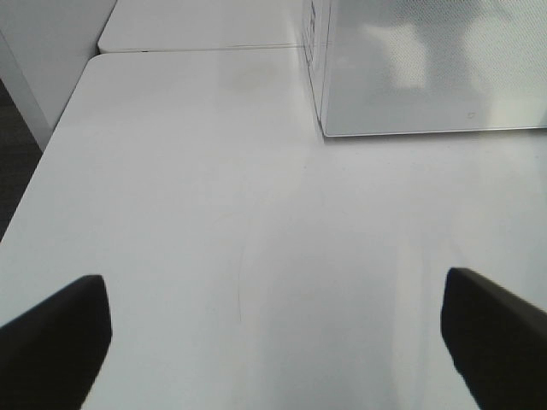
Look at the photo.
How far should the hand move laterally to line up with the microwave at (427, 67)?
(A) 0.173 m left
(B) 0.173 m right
B
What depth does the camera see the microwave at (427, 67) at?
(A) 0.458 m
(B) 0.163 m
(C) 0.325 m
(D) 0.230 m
A
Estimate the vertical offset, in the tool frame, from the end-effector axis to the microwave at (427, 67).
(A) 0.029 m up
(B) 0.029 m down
A
